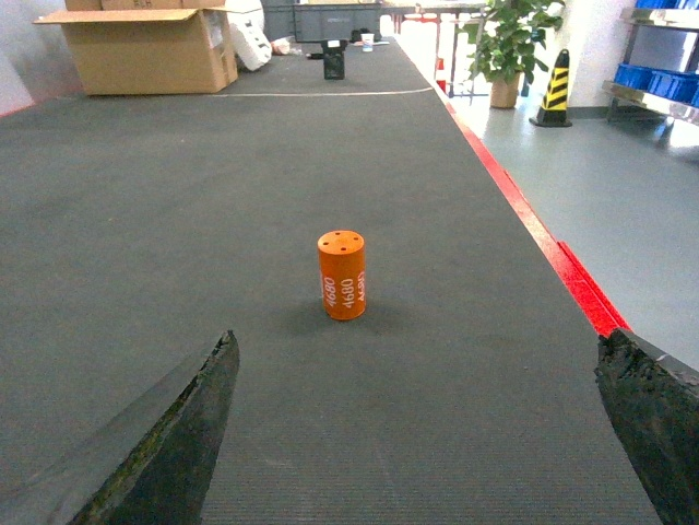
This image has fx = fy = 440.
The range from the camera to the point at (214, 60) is 1421 millimeters.
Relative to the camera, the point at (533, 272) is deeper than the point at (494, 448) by 191 millimeters.
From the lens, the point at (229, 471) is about 302 millimeters away.
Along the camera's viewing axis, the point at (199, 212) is 668 millimeters out.
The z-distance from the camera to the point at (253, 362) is 388 millimeters.
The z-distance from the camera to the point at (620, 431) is 93 millimeters.
